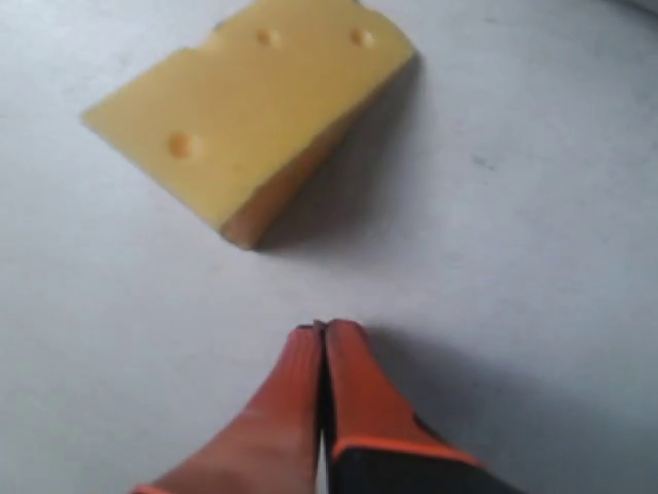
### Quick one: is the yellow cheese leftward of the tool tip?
yep

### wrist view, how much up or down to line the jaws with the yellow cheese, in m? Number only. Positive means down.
-0.057

